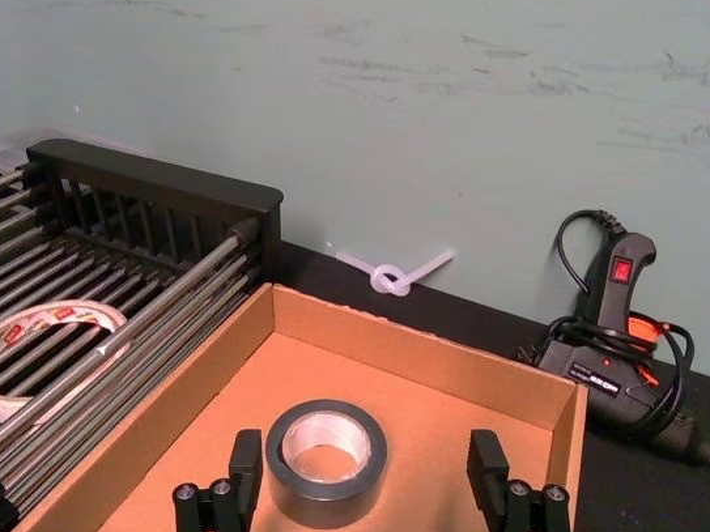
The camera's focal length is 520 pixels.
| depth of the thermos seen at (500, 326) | no thermos in view |
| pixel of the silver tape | (326, 460) |
